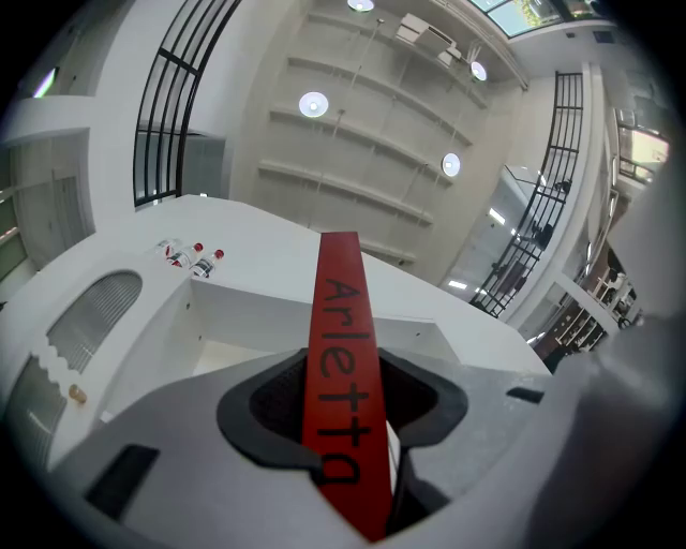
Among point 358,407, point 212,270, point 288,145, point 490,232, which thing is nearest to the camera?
point 358,407

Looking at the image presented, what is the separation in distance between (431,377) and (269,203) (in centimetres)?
495.4

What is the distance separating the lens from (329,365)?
3.69 inches

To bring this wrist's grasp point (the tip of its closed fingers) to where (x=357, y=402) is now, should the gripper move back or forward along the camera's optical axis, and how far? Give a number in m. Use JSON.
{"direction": "back", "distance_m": 0.032}

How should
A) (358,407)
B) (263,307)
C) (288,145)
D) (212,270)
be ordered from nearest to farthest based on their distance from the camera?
(358,407), (263,307), (212,270), (288,145)

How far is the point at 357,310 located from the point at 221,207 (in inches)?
80.55

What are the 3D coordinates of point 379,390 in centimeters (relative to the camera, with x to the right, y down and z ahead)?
(2.2, 7.0, 8.2)

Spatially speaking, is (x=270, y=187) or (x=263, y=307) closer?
(x=263, y=307)

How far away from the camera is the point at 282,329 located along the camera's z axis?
40.8 centimetres

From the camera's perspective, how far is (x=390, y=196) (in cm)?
455.5

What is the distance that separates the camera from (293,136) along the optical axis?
3.32 m

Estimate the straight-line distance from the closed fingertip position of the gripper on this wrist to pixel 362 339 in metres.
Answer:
0.01

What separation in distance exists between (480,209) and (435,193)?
1.50 metres

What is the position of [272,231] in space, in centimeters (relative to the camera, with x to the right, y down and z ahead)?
(-61.1, -35.9, 132.5)

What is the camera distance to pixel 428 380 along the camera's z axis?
6.4 cm

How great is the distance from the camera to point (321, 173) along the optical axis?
394.4 centimetres

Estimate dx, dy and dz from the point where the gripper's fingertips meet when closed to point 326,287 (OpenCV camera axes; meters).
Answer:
(-0.021, -0.041, 0.013)

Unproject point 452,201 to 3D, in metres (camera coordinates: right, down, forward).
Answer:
(3.608, -2.352, 4.512)

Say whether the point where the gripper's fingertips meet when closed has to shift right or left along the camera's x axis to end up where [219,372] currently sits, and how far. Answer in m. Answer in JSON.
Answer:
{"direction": "left", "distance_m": 0.073}

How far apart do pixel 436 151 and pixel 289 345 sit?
19.176ft

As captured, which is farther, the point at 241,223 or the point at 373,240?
the point at 373,240

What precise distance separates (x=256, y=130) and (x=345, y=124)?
7.090 feet

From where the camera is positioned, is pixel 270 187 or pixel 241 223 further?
pixel 270 187

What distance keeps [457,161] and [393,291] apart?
179.83 inches

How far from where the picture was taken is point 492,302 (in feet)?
10.87

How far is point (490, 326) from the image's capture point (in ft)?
3.79

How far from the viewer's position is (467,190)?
4010 mm
